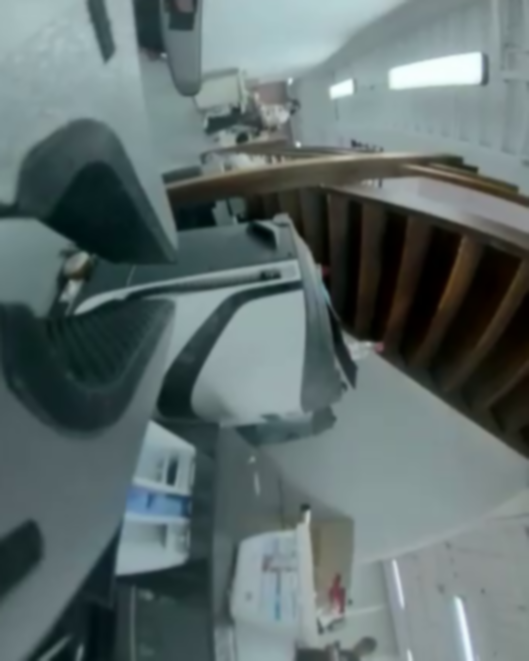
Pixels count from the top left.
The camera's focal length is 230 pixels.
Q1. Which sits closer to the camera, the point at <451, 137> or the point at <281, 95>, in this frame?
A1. point at <451, 137>

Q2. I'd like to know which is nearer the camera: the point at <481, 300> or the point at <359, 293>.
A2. point at <481, 300>

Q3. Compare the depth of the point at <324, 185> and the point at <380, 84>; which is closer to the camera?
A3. point at <324, 185>

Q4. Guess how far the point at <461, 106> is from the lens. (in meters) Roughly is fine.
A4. 0.9

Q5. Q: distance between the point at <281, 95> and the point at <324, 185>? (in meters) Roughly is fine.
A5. 3.3

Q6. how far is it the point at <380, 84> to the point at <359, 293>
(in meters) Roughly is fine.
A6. 2.7

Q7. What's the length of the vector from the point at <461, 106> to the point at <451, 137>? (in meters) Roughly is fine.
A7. 0.3

